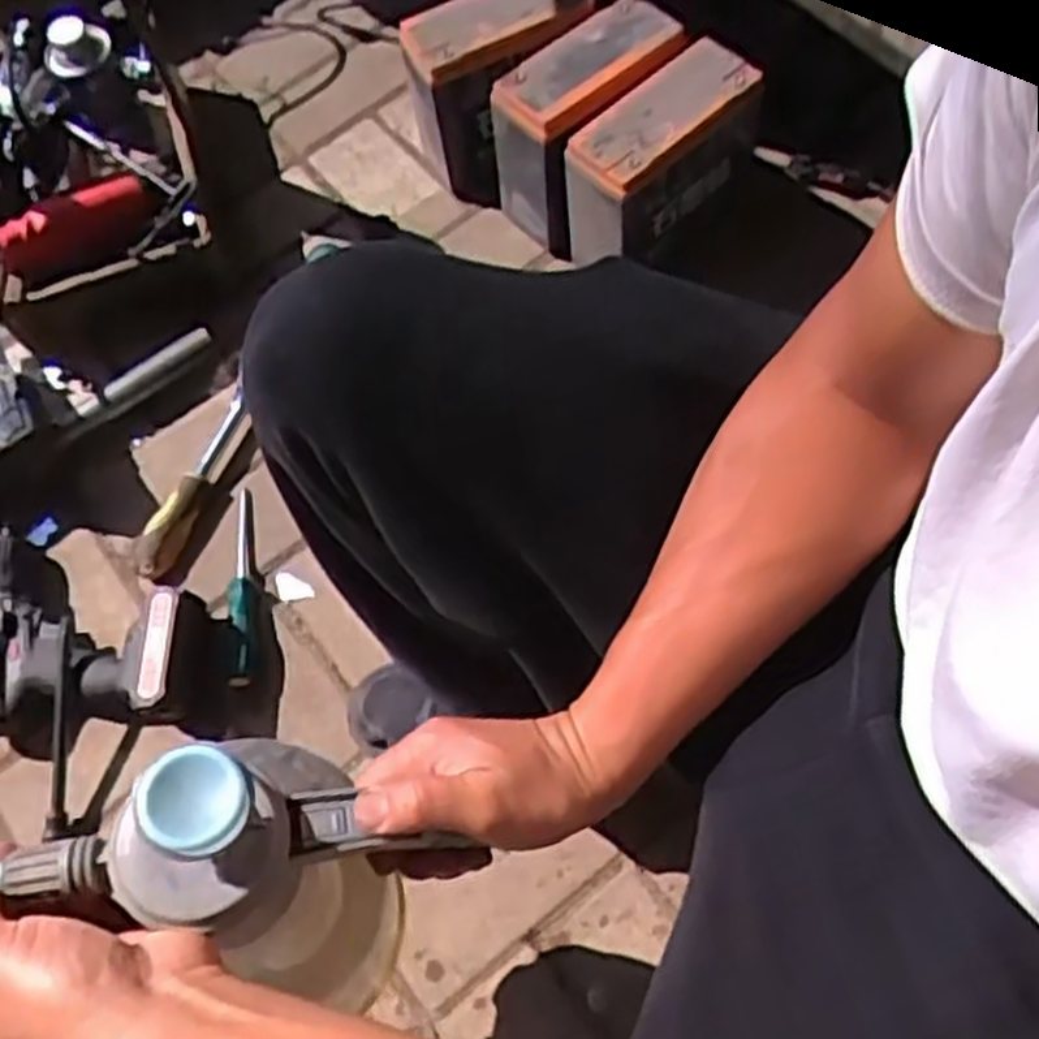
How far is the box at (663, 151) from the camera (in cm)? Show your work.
Edges: (569, 230), (762, 76)
Real span ≈ 23.6 cm
Span in pixels = √((762 - 569)² + (230 - 76)²) = 247 px
Focal length ≈ 1020 px
Depth = focal length · real span / span in pixels = 1020 · 23.6 / 247 = 97.5 cm
